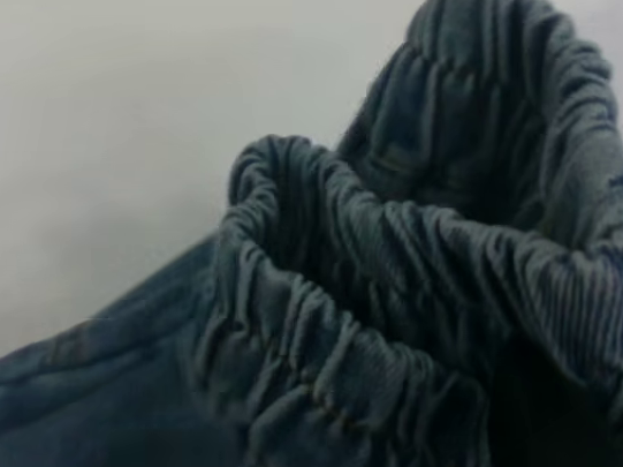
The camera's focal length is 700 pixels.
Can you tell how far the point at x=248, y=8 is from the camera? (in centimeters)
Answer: 35.1 centimeters
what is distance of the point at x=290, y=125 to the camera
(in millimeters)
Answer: 319 millimeters
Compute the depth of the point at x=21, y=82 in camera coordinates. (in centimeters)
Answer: 29.6 centimeters
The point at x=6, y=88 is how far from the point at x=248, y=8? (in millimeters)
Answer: 122 millimeters
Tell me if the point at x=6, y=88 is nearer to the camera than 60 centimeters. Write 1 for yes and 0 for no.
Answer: 1
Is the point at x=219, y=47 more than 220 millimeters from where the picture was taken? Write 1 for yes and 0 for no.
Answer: 1
